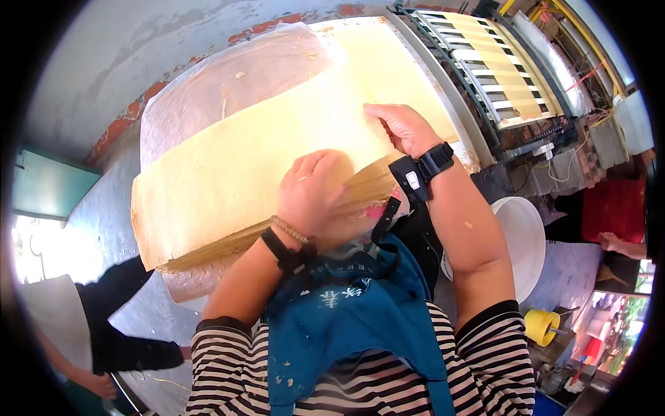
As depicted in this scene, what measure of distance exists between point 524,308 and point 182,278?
1.908 m

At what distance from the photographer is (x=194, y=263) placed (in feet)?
1.507

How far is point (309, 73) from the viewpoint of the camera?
1.760 ft

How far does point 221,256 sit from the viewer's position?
47.8 cm

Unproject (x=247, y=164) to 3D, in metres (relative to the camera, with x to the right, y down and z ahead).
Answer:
(-0.184, -0.095, 0.409)

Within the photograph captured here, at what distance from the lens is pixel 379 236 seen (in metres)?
0.528

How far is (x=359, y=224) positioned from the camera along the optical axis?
49.8cm

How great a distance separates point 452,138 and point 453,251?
1.879ft

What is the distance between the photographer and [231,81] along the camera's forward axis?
52.9 centimetres

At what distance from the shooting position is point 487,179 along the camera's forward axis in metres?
1.034

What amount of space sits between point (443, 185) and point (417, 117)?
0.118m

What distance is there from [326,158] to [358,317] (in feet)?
0.819

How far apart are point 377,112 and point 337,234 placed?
28.4 cm

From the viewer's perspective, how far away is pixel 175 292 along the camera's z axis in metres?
0.476

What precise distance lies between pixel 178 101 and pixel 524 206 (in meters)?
1.389

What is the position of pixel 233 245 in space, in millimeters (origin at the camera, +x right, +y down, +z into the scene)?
(-243, 85, 458)

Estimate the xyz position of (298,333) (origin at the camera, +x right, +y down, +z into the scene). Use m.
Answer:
(-0.047, 0.155, 0.233)

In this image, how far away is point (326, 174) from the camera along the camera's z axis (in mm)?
336
